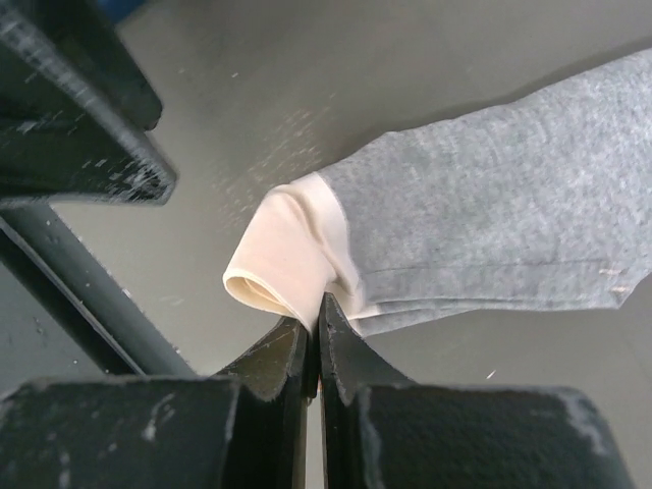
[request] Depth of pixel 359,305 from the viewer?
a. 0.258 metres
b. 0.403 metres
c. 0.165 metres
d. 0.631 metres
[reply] c
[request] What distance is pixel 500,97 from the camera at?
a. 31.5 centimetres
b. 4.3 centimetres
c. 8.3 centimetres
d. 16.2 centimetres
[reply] d
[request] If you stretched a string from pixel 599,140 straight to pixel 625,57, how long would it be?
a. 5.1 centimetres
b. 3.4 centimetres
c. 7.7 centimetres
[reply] b
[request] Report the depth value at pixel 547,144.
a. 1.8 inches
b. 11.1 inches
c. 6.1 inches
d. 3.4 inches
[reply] c
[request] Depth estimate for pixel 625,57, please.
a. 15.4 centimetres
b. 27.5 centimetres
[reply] a
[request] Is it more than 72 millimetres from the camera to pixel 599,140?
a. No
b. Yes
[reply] b
